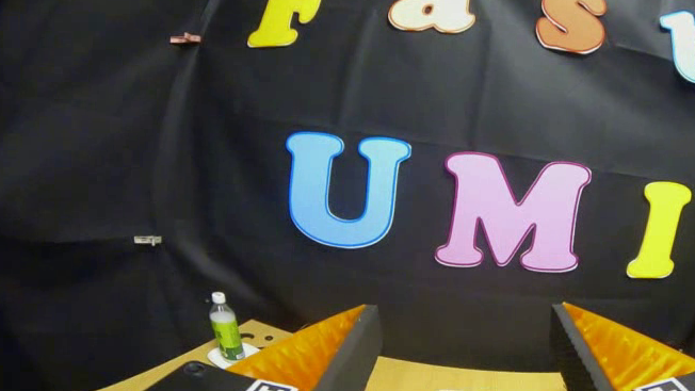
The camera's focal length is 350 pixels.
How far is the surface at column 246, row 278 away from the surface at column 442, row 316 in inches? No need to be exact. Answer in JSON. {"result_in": 24}
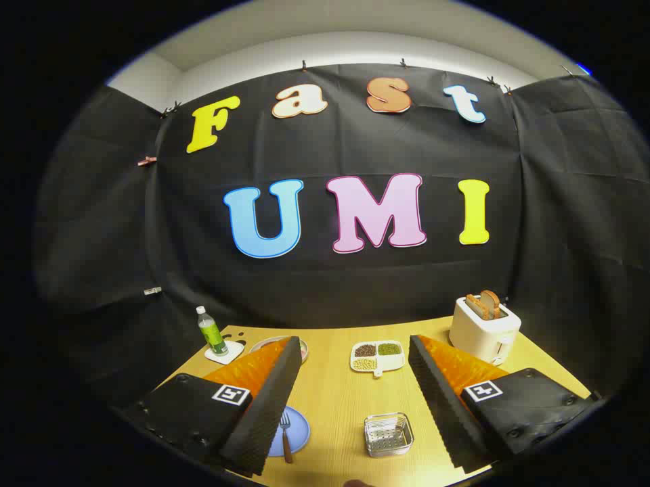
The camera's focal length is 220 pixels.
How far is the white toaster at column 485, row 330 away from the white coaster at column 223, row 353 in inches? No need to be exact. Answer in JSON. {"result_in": 32}
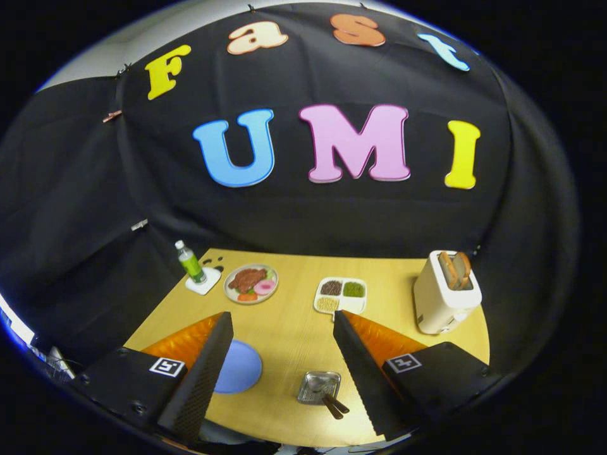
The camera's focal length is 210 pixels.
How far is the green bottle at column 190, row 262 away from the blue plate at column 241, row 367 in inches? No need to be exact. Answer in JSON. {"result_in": 18}
